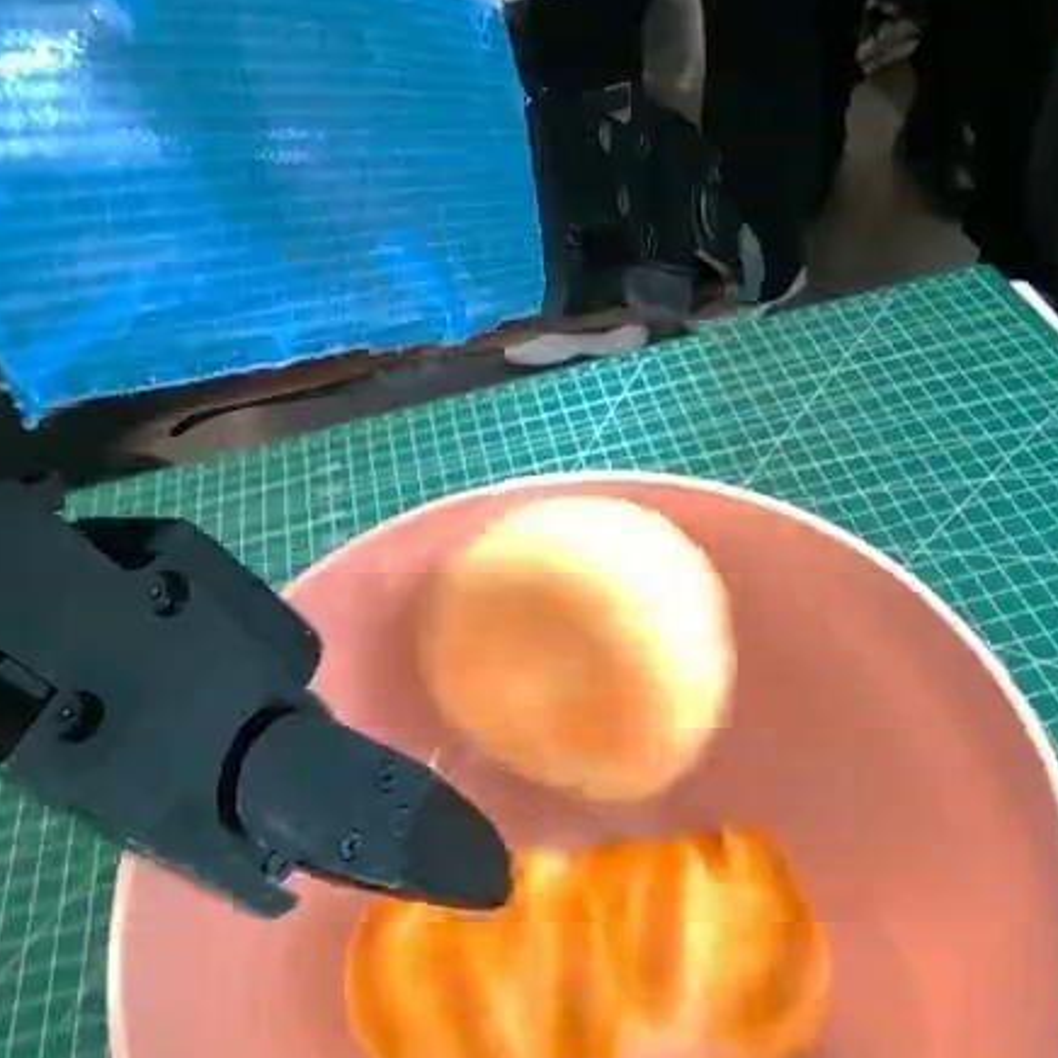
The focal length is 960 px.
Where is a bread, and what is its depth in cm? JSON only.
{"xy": [593, 969], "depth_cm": 20.8}
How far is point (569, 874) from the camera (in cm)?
22.8
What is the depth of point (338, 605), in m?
0.249
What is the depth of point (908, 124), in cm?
178.2
